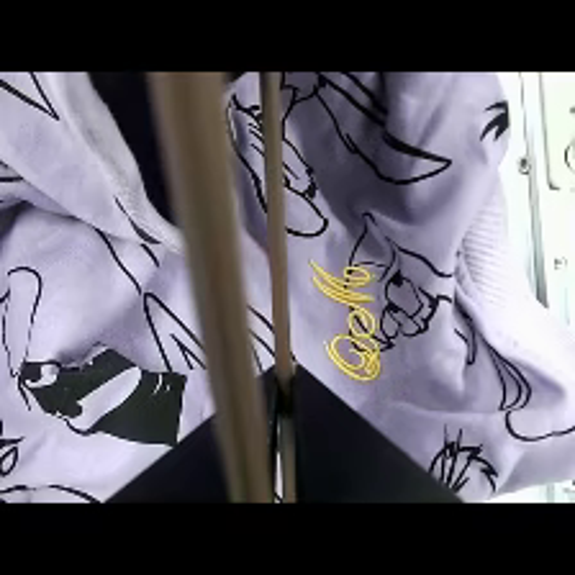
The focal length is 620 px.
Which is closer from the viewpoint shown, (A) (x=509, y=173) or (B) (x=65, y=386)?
(B) (x=65, y=386)

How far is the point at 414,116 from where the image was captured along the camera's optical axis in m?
0.271

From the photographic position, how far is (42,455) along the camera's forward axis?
0.237 m

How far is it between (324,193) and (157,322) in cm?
9.8

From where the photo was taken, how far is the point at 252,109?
287 millimetres

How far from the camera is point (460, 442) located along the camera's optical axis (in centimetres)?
26.4

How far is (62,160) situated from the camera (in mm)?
230

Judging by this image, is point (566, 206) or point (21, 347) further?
point (566, 206)

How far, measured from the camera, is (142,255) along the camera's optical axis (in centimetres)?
25.3

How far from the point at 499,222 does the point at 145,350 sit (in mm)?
171

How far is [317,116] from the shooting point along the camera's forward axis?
0.295 meters

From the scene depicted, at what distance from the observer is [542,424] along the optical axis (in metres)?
0.248

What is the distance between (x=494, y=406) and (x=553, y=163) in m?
0.140

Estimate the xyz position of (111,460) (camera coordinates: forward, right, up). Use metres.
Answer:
(0.241, -0.061, -0.064)

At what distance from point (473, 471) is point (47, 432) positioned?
0.175m

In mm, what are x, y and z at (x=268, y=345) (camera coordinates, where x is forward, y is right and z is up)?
(291, 0, -23)

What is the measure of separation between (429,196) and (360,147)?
4.8cm

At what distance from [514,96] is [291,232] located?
0.146 m

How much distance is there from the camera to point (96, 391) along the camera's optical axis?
226mm

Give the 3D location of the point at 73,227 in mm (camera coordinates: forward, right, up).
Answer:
(238, -75, 27)

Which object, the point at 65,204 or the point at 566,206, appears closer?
the point at 65,204
